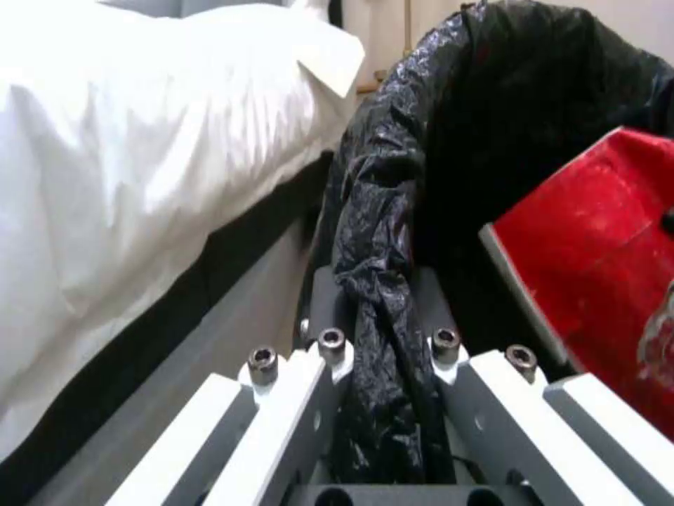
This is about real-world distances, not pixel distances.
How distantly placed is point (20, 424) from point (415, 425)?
347mm

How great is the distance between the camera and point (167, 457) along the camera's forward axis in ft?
0.222

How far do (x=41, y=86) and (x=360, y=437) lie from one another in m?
0.361

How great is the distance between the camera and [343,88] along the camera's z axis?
84.0cm

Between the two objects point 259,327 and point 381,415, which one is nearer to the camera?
point 381,415

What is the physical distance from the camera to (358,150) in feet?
0.409

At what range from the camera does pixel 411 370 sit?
0.295 ft

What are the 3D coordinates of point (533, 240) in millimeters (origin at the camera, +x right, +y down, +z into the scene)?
(92, -6, 163)

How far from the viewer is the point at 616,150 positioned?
151mm

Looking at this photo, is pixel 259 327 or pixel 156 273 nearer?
pixel 156 273

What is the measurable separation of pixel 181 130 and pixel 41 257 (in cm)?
20.5

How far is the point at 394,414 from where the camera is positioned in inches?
3.44

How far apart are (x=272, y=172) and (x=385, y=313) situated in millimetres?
633

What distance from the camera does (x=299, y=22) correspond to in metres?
0.866

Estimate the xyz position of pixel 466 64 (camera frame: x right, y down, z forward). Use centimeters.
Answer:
(5.0, -5.7, 13.4)

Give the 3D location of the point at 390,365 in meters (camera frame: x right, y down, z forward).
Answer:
(0.014, 0.022, 0.093)

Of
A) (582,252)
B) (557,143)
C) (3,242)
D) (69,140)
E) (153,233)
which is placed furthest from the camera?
(153,233)

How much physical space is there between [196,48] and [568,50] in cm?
49.9

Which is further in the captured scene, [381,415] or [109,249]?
[109,249]

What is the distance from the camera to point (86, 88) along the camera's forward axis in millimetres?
331

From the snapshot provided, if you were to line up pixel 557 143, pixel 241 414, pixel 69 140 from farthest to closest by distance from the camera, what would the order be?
1. pixel 69 140
2. pixel 557 143
3. pixel 241 414

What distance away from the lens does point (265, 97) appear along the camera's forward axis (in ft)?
2.198

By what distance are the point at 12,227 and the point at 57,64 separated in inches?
4.92
